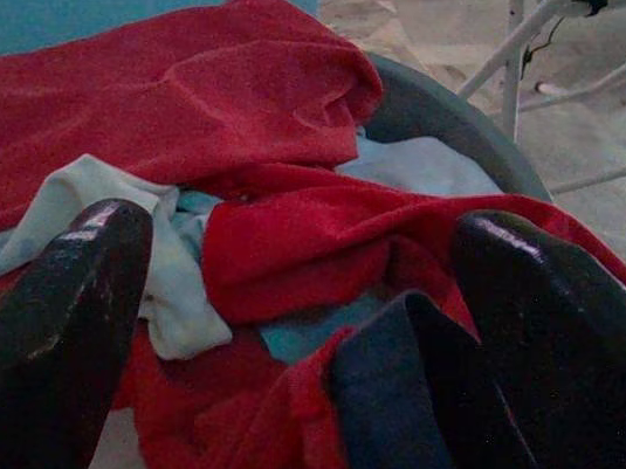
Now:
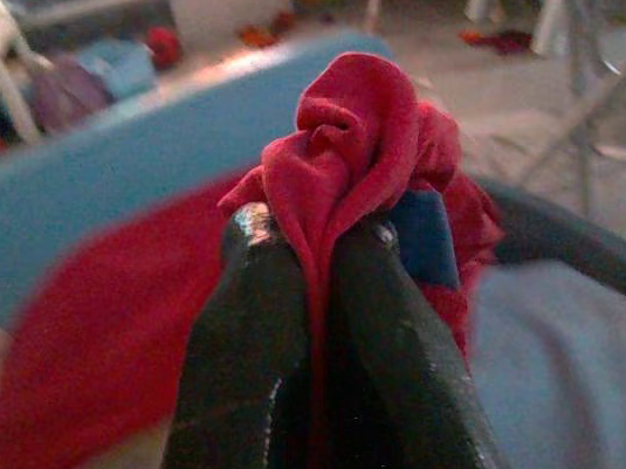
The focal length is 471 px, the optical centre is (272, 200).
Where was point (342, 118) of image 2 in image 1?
on the gripper
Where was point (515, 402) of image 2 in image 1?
hidden
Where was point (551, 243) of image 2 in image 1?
[430, 122]
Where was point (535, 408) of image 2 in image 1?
hidden
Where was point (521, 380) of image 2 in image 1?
hidden
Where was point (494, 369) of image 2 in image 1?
hidden
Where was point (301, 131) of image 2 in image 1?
on the gripper
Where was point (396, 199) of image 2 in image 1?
on the gripper
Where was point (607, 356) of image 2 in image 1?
hidden
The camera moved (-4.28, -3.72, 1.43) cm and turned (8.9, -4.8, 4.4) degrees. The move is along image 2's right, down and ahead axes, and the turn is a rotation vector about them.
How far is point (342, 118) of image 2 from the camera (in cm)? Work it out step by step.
Same point in image 1: it moves with the camera, so can't triangulate
Depth: about 8.8 cm
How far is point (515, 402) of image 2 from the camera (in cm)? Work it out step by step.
Same point in image 1: hidden, so can't triangulate
Depth: about 20.2 cm
